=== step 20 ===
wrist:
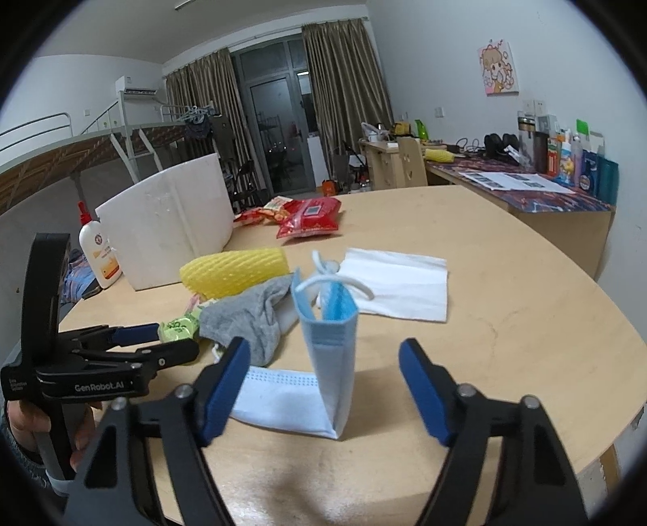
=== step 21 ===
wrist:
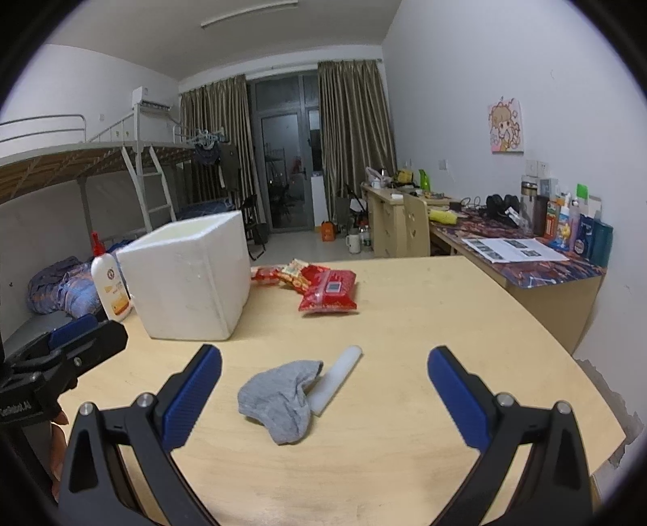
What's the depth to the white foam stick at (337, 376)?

25.9 cm

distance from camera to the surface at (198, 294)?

30.5 cm

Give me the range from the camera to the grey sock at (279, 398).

21.6 cm

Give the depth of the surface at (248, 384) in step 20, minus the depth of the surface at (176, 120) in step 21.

-280.4 cm

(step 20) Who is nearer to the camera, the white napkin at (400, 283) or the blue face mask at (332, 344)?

The blue face mask

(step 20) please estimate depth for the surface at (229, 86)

269.1 cm

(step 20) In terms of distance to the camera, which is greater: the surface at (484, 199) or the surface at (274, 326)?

The surface at (484, 199)

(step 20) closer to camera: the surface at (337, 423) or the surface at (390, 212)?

The surface at (337, 423)

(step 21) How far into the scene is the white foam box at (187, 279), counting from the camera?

29.5 cm

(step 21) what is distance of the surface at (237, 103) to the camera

296.8 cm

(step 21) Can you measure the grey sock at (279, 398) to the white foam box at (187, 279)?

19.5 cm

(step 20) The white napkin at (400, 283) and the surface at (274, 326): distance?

12.0 cm

